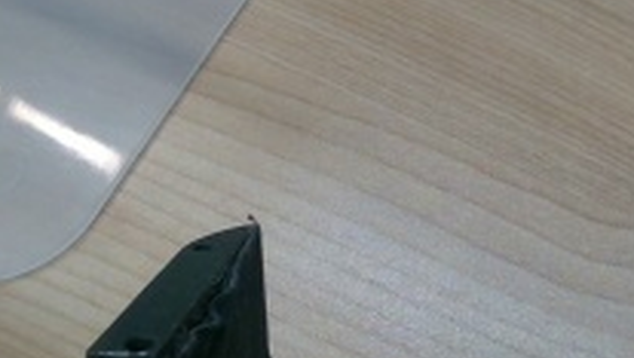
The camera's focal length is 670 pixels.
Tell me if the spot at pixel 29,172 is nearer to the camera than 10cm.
No
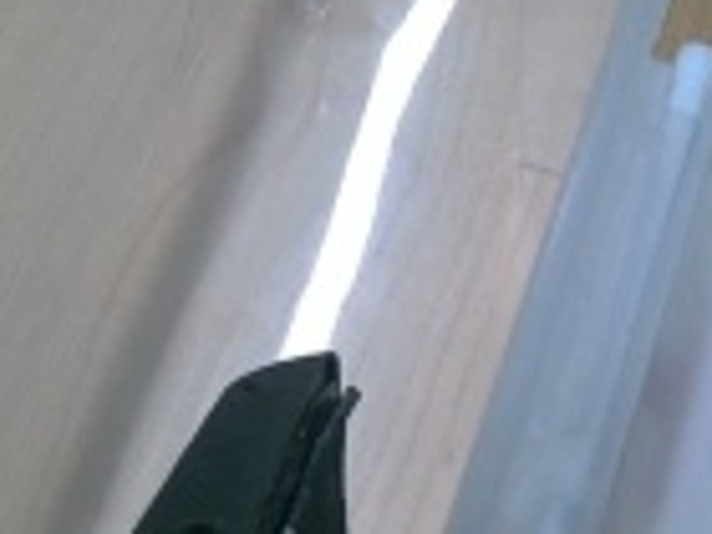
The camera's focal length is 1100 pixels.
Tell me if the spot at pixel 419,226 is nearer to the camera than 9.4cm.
No
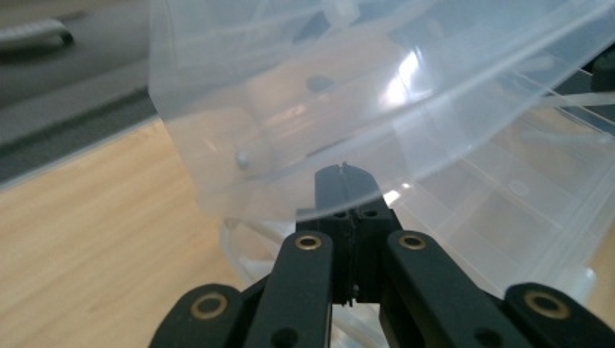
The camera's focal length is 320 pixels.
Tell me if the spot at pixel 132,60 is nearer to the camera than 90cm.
No
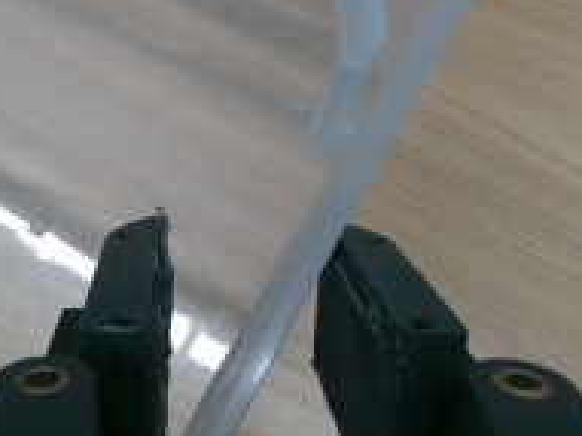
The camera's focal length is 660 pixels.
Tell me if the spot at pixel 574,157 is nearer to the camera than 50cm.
Yes
